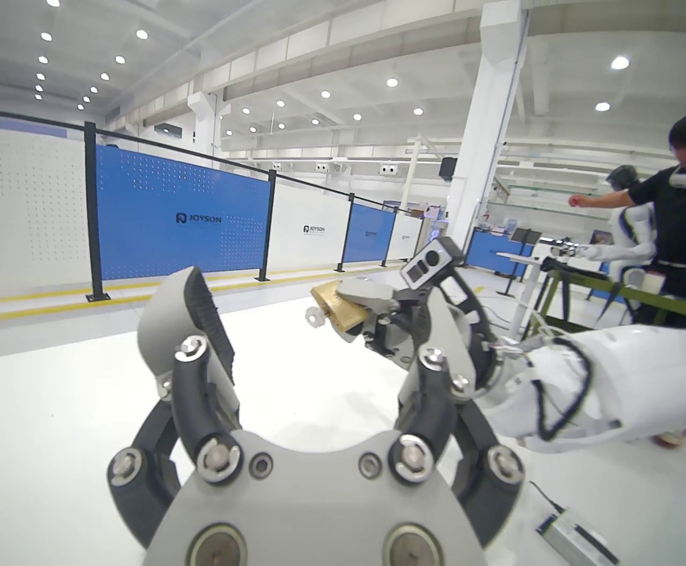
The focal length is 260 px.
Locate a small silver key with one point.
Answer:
(316, 316)

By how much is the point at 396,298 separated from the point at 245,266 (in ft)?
8.618

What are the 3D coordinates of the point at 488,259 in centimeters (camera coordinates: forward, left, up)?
(561.3, -365.6, 60.3)

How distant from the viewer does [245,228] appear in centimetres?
252.6

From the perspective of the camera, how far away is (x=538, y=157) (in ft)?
17.364

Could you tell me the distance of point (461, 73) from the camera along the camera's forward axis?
17.131 ft

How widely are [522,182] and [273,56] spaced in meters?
6.499

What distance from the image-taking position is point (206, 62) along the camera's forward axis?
5.629m

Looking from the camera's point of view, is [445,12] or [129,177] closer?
[129,177]

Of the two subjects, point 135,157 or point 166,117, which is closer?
point 135,157

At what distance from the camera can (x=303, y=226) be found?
3141 millimetres

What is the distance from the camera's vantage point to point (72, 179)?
1461 mm

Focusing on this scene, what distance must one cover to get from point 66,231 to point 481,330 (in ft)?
7.336

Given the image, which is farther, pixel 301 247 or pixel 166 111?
pixel 166 111

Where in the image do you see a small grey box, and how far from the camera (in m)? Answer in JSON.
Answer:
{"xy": [573, 536], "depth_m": 0.671}

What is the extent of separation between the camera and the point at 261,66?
597.6cm

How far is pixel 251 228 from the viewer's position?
8.474 feet

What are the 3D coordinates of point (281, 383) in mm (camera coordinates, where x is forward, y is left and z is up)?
(402, 69, -153)

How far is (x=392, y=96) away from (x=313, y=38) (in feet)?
7.056
